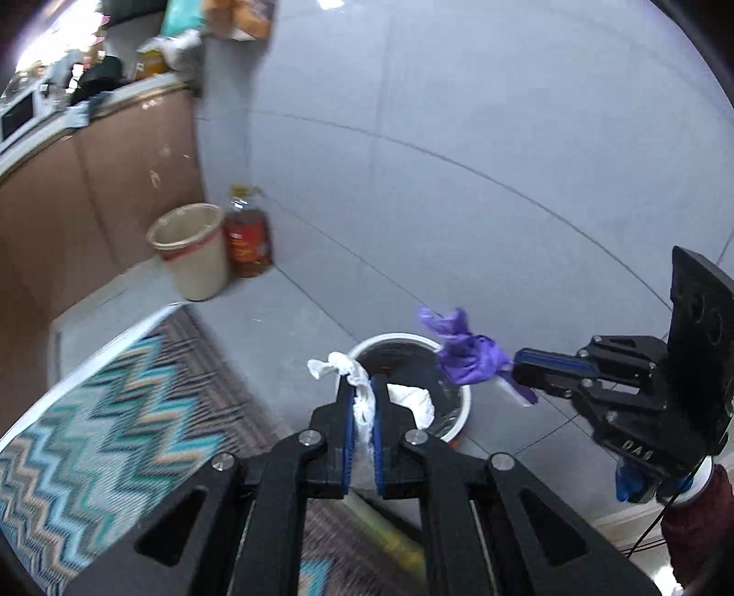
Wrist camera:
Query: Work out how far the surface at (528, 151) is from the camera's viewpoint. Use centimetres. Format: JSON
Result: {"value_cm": 29.0}
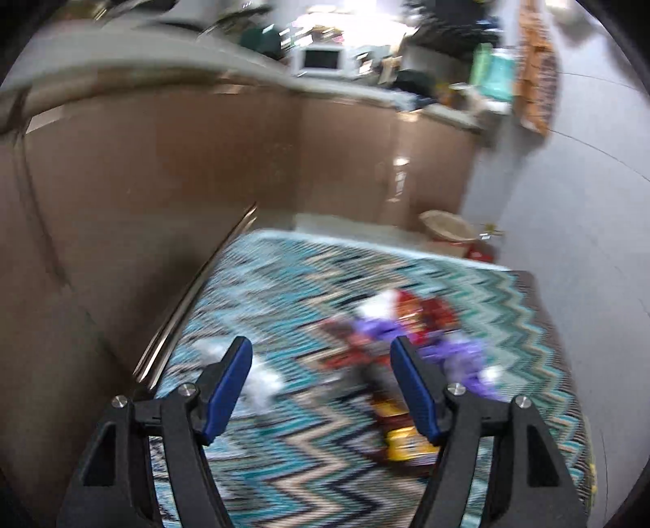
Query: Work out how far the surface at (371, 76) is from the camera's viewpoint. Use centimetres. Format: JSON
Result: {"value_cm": 119.7}
